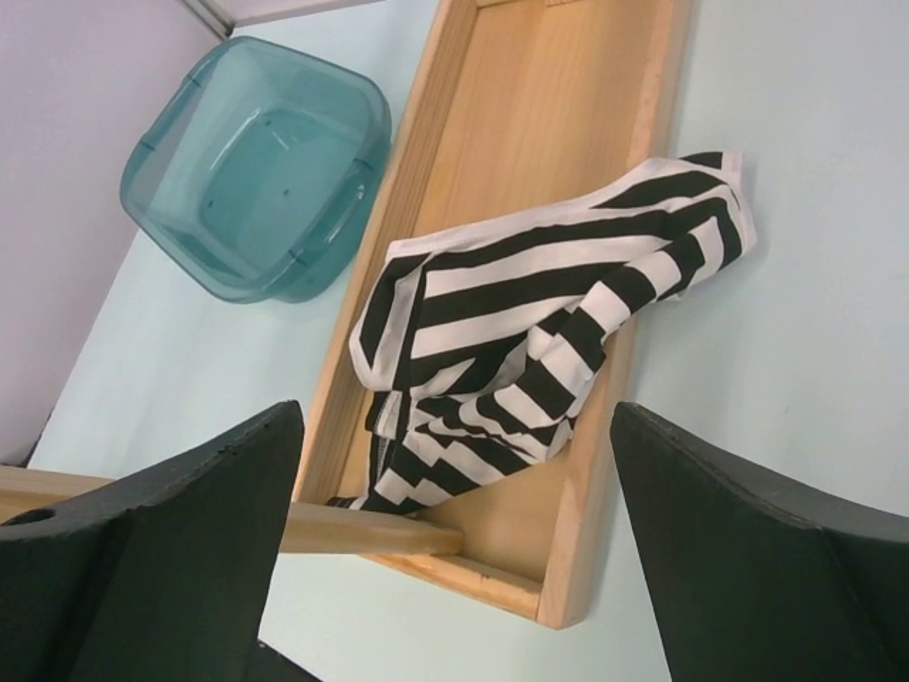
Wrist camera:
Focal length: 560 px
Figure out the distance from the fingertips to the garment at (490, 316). 21.1 centimetres
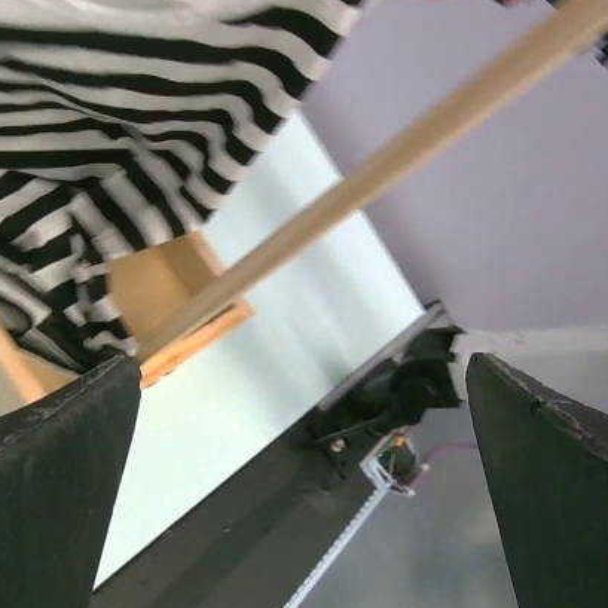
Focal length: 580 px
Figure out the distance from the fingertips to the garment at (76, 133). 37.0 centimetres
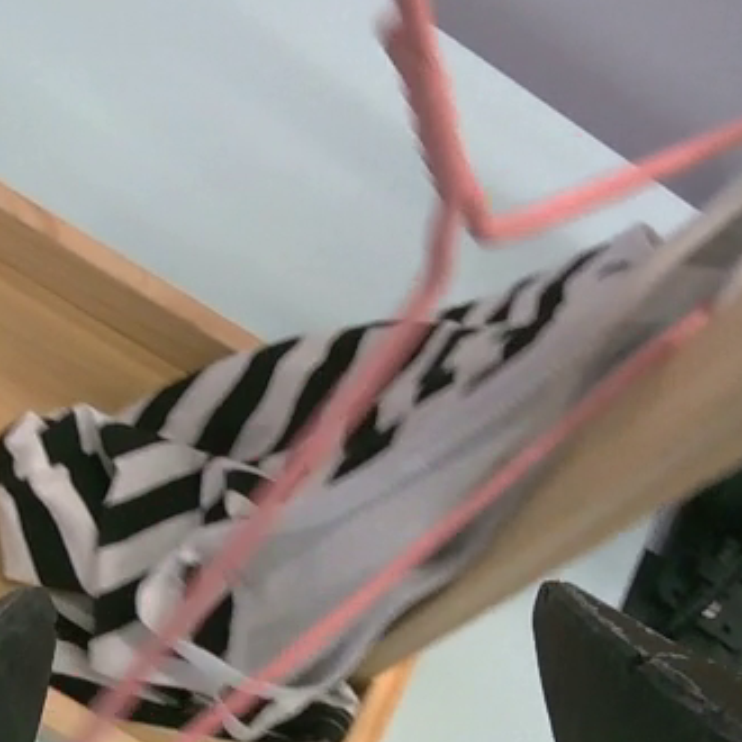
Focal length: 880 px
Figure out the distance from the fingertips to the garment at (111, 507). 28.3 centimetres
